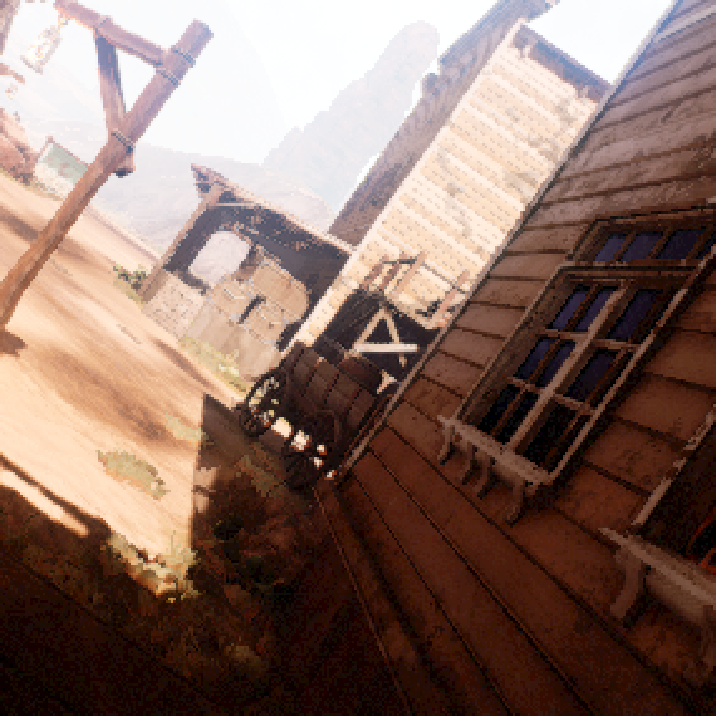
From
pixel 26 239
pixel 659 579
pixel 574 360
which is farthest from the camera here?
pixel 26 239

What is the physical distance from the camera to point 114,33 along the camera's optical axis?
250 inches

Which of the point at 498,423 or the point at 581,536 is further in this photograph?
the point at 498,423

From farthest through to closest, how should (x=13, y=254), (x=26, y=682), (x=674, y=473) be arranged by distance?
(x=13, y=254)
(x=674, y=473)
(x=26, y=682)

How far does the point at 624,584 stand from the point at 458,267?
18.3m

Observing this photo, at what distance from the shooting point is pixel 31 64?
256 inches

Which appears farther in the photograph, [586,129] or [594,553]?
[586,129]

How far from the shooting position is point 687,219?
13.4 ft

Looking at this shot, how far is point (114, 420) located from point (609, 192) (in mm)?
5105

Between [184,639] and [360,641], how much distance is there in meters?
0.93

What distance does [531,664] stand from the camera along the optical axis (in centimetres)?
305

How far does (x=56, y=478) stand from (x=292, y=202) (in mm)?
72948

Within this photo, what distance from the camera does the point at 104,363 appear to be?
10.0m

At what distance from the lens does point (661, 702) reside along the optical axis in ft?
8.17

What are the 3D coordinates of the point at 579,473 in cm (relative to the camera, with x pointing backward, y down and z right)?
(-351, 43, 84)

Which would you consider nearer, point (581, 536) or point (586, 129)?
point (581, 536)

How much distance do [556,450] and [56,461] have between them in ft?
11.7

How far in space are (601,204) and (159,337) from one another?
12074mm

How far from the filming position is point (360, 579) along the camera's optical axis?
14.6 feet

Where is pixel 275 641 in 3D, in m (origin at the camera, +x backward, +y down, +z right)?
(-5.48, 1.81, -0.59)

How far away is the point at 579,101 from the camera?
20868 millimetres

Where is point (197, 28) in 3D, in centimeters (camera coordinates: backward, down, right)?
(-609, -266, -129)

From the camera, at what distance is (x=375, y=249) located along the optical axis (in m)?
20.4
